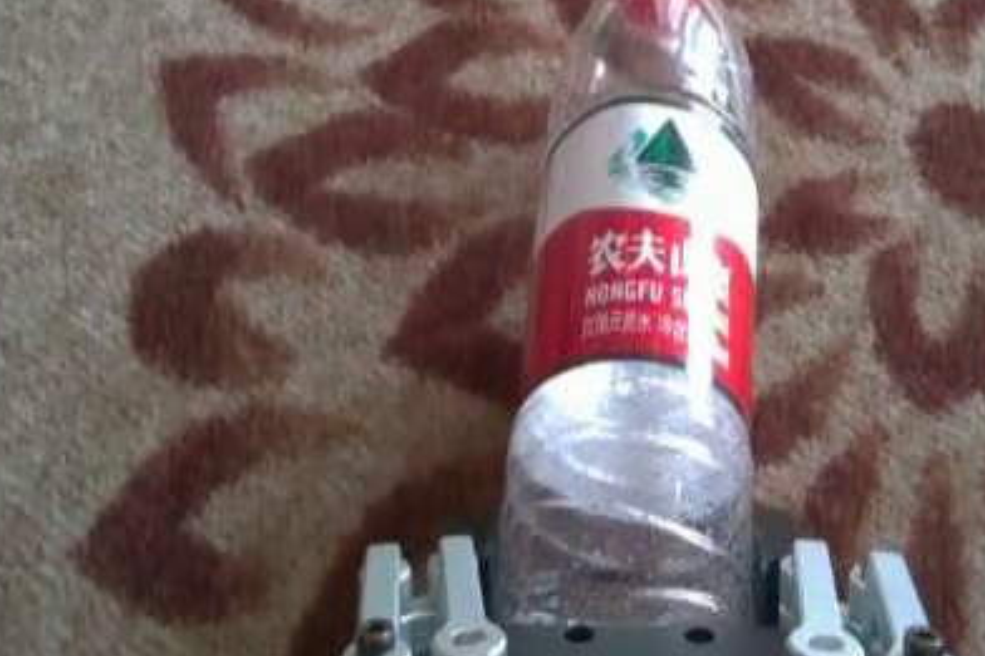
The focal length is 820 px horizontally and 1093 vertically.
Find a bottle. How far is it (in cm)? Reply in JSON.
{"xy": [626, 511], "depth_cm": 16.6}
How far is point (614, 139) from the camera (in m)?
0.20
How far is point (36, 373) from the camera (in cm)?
23.8
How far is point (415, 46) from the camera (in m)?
0.30
